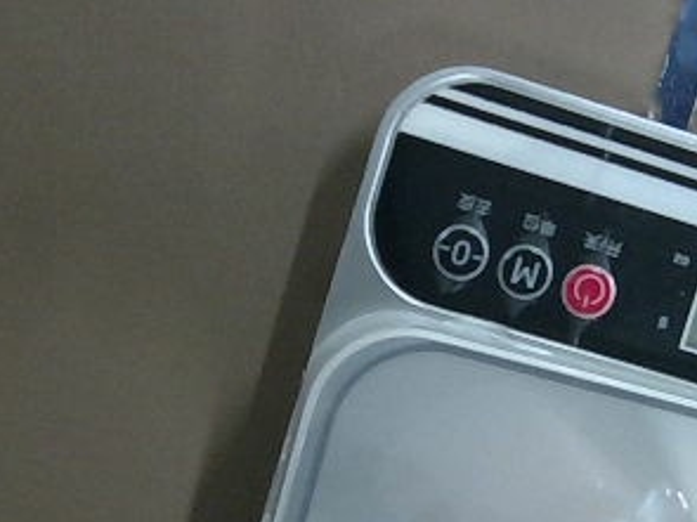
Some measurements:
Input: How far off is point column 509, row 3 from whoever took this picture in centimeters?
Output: 25.1 cm.
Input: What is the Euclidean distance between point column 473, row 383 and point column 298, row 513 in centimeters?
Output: 4.4 cm.
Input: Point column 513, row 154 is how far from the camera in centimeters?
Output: 23.1 cm.
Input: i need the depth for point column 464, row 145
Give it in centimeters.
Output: 23.1 cm.
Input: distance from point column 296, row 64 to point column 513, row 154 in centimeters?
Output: 5.4 cm.
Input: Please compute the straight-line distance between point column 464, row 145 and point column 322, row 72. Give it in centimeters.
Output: 3.9 cm.
